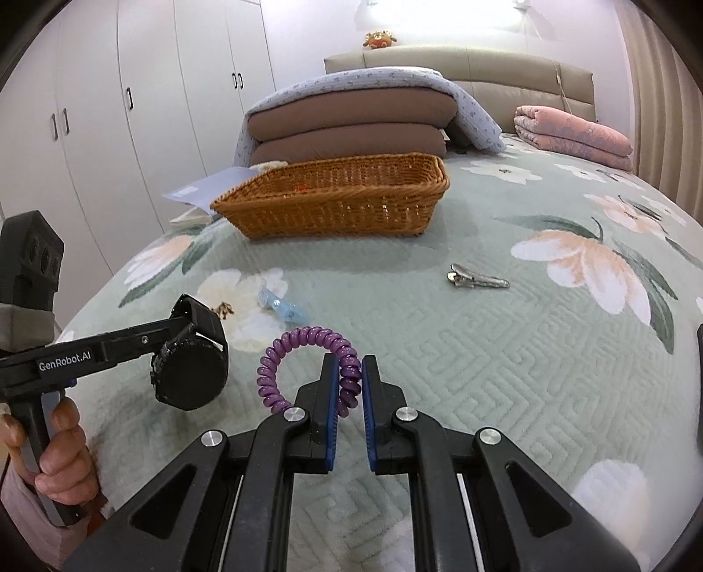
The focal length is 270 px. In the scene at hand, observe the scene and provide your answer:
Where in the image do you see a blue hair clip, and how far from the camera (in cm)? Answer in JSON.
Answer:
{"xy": [281, 308], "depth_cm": 20.4}

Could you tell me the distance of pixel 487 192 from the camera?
38.4cm

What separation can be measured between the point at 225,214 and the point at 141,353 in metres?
0.220

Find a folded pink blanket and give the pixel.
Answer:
[576, 146]

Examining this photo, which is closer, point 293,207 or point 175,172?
point 293,207

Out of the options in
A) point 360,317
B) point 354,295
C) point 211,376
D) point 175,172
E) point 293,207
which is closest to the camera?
point 211,376

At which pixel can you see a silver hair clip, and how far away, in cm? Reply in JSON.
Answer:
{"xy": [477, 278], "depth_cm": 20.5}

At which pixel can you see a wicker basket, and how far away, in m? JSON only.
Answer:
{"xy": [338, 200], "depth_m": 0.257}

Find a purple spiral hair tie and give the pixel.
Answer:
(308, 341)

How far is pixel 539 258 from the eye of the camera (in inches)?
8.70

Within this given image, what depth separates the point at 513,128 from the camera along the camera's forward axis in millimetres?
1210

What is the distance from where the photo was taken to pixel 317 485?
108mm

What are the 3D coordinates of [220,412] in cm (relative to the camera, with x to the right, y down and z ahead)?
(-8.3, 7.5, 14.6)

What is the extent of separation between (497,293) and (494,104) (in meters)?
1.696

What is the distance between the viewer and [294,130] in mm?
697

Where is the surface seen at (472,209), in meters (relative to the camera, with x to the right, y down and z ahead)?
(0.167, -0.114, 0.329)

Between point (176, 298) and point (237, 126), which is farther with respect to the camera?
point (237, 126)

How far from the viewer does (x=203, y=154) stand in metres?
1.230

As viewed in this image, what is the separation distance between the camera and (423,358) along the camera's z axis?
0.159 m

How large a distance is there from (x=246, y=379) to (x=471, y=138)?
83.4 cm

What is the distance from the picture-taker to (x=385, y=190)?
0.233 meters

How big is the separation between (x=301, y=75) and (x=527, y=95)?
1.635m
